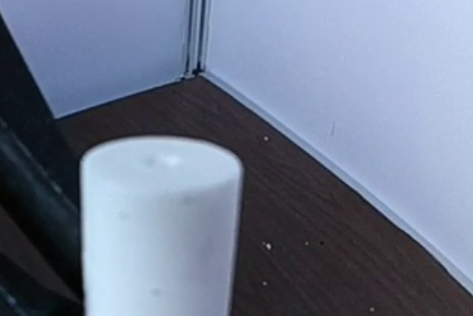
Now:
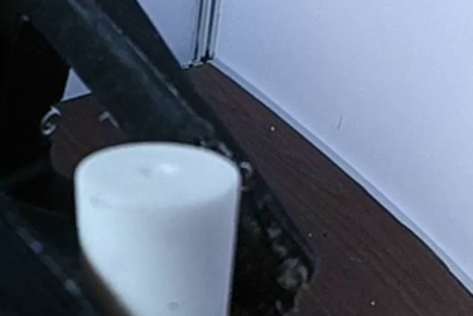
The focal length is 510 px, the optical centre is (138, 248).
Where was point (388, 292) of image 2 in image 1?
[387, 298]
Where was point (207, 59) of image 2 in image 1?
[198, 71]
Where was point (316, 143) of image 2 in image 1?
[310, 151]
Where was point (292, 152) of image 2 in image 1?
[287, 161]
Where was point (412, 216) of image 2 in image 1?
[409, 220]
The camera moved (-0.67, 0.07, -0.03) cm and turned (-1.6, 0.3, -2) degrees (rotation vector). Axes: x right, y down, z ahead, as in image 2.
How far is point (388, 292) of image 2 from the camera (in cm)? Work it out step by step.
In image 1: (387, 298)
Lens distortion: too large to triangulate
Estimated depth ≈ 52.1 cm
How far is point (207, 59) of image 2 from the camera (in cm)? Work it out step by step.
In image 1: (198, 71)
Lens distortion: too large to triangulate
Estimated depth ≈ 85.8 cm
